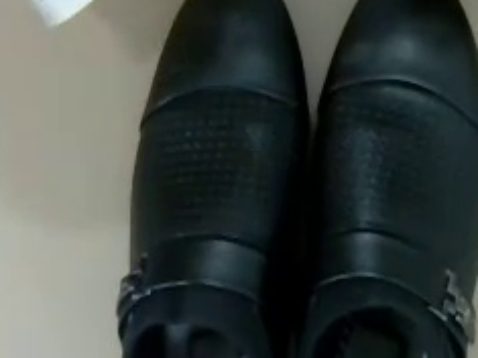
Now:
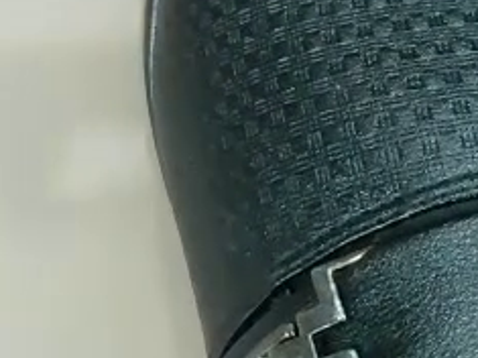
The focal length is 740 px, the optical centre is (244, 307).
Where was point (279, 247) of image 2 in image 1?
[138, 247]
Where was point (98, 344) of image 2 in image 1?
[110, 291]
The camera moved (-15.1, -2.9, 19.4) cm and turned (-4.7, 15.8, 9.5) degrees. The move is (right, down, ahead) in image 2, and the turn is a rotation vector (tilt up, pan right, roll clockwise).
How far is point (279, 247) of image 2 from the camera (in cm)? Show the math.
Same point in image 1: (138, 247)
Lens distortion: small
Corrected for the turn = (138, 247) rotated by (4.7, -15.8, -9.5) degrees = (-101, 216)
Shift in x = -101 - 279 = -380 px
Pixels from centre = -101 - 244 = -345 px
Depth = (focal length * move right - pixels from centre * move ahead) / shift = (740 * (-15.1) - (-345) * 19.4) / (-380) = (-11174 - (-6693)) / (-380) = -4481 / (-380) = 11.8 cm
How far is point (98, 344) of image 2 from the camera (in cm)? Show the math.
Same point in image 1: (110, 291)
Lens distortion: small
Corrected for the turn = (110, 291) rotated by (4.7, -15.8, -9.5) degrees = (-124, 268)
Shift in x = -124 - 98 = -222 px
Pixels from centre = -124 - 244 = -368 px
Depth = (focal length * move right - pixels from centre * move ahead) / shift = (740 * (-15.1) - (-368) * 19.4) / (-222) = (-11174 - (-7139.2)) / (-222) = -4034.8 / (-222) = 18.2 cm
